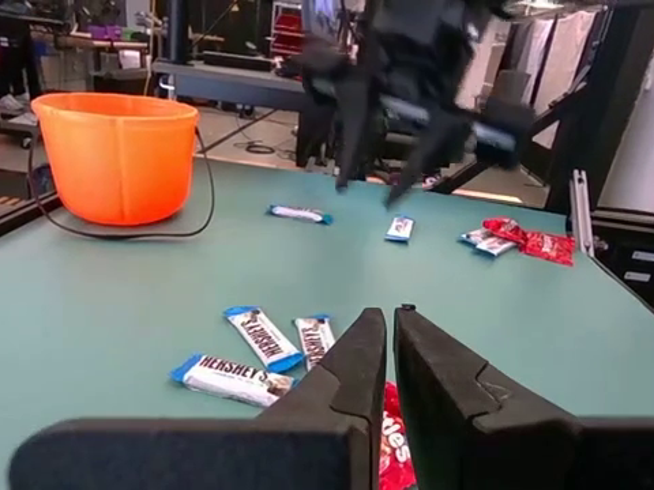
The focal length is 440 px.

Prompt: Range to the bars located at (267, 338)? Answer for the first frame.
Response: It's roughly 359 millimeters from the lens.

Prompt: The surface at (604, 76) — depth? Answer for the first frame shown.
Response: The depth is 668 millimeters.

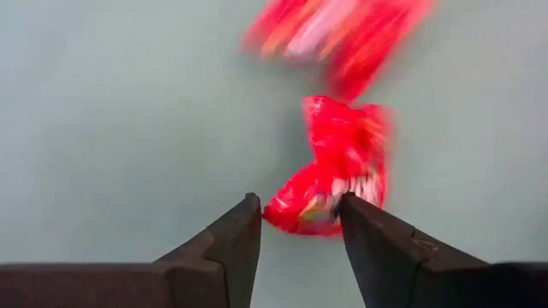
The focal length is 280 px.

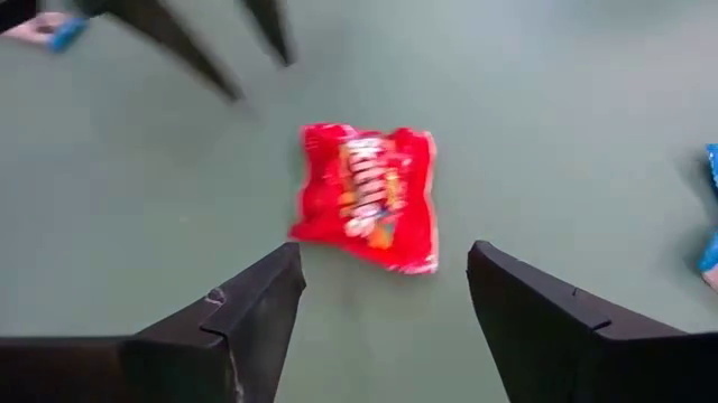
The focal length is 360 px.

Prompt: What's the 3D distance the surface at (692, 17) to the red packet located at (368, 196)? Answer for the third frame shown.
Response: I'd say 223 millimeters.

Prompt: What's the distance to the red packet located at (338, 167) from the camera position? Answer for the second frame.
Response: Approximately 105 millimeters.

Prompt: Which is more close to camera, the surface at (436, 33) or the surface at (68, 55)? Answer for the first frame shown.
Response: the surface at (436, 33)

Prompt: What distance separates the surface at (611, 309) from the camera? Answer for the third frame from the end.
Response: The camera is 484 millimeters from the surface at (611, 309).

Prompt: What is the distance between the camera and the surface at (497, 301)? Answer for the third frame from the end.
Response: Depth: 471 millimeters.

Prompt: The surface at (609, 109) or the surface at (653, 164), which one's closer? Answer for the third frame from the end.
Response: Closer: the surface at (609, 109)

